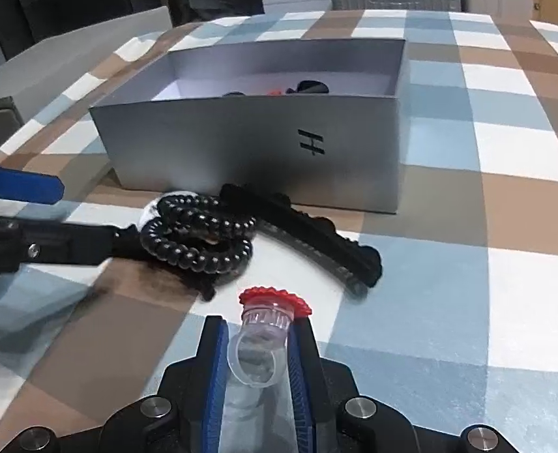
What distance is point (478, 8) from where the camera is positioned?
1.26 metres

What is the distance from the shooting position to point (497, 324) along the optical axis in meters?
0.14

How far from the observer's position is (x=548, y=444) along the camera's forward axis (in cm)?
10.1

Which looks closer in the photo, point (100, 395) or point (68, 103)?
point (100, 395)

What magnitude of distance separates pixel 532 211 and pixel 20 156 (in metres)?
0.45

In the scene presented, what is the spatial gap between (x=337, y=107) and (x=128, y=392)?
0.15 meters

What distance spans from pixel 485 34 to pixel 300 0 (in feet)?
4.43

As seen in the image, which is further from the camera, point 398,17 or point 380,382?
point 398,17

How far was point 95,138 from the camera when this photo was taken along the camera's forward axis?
1.123 ft

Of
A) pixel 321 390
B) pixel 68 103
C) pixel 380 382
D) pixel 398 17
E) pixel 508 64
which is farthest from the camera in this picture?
pixel 398 17

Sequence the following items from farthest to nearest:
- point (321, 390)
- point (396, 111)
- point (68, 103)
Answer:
point (68, 103)
point (396, 111)
point (321, 390)

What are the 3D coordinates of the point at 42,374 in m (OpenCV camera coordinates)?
(-0.111, 0.071, 0.157)

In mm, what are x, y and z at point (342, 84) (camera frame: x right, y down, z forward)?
(44, -96, 259)

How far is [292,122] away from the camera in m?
0.18

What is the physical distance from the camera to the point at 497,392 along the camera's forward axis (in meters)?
0.12

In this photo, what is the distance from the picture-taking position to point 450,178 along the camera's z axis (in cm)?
21.6

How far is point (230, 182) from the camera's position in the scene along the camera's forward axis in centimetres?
22.5

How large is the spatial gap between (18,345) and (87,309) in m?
0.04

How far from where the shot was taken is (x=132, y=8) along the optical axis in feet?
5.67

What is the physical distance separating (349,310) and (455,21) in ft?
1.57

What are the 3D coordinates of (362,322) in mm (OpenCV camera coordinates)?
(34, 39, 158)

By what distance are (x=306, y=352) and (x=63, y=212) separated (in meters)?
0.23

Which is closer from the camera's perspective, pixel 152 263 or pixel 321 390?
pixel 321 390
